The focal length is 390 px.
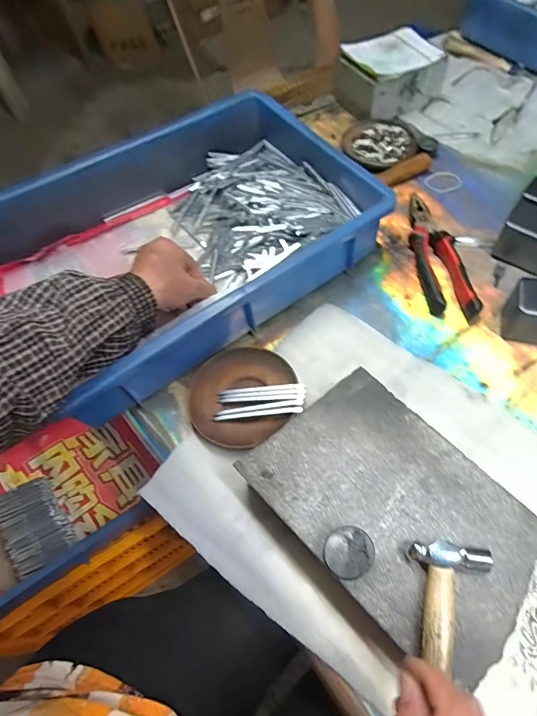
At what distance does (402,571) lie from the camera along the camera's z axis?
26.5cm

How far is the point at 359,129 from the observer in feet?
2.146

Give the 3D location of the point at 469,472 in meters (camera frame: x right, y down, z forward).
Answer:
(0.172, 0.098, 0.296)

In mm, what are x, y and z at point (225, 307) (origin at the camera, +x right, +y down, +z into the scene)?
(-37, -43, 419)

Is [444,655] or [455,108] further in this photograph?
[455,108]

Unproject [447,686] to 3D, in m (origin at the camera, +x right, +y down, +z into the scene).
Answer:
(0.092, 0.171, 0.162)

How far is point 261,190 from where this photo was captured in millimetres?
559

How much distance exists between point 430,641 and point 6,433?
1.139 ft

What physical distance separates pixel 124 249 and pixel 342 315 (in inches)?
11.37

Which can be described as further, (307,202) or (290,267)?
(307,202)

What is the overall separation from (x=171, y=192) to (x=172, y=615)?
53.3 centimetres

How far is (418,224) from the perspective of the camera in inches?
20.84

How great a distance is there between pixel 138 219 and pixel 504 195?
51.7cm

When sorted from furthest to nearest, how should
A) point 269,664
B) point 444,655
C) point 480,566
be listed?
point 269,664 → point 480,566 → point 444,655

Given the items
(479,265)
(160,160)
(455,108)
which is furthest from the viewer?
(455,108)

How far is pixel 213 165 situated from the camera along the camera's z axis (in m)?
0.618

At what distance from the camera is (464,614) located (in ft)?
0.787

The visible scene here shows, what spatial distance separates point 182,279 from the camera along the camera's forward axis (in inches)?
17.67

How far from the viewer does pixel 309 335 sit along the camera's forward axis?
466 mm

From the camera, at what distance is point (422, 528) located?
280 mm

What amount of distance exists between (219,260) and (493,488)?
407 millimetres

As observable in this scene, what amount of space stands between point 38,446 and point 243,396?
535 mm

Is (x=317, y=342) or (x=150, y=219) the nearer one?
(x=317, y=342)
